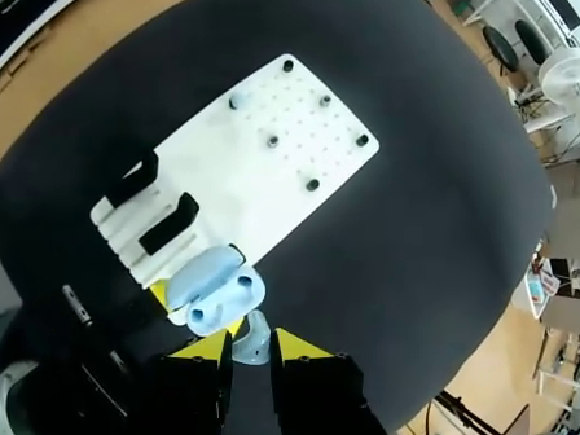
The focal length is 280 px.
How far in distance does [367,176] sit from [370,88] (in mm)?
120

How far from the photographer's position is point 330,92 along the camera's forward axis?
0.296 m

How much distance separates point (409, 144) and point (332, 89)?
4.54 inches

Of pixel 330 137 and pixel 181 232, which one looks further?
pixel 330 137

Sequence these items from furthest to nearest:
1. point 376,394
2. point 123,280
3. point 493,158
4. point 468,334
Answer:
point 493,158
point 468,334
point 376,394
point 123,280

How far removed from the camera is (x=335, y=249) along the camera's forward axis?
28.4 centimetres

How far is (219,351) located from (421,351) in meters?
0.313

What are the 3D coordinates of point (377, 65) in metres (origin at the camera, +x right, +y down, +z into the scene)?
(0.122, -0.206, 0.317)

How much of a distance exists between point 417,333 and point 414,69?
0.360 metres

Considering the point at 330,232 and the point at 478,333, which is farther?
the point at 478,333

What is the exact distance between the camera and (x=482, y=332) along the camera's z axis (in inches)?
12.43

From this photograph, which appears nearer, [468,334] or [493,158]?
[468,334]

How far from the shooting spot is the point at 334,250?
0.931 ft

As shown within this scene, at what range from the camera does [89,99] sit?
9.98 inches

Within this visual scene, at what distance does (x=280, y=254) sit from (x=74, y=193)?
246mm

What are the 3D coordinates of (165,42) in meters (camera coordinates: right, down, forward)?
(-0.154, -0.232, 0.276)

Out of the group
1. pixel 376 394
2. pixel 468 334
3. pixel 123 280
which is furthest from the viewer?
pixel 468 334

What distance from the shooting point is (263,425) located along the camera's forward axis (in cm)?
25.2

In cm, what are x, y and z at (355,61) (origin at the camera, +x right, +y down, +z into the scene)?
(9.0, -20.5, 31.2)

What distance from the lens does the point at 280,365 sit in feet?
0.279

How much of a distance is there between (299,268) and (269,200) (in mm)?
76

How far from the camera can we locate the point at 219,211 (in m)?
0.262

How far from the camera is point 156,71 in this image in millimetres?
270
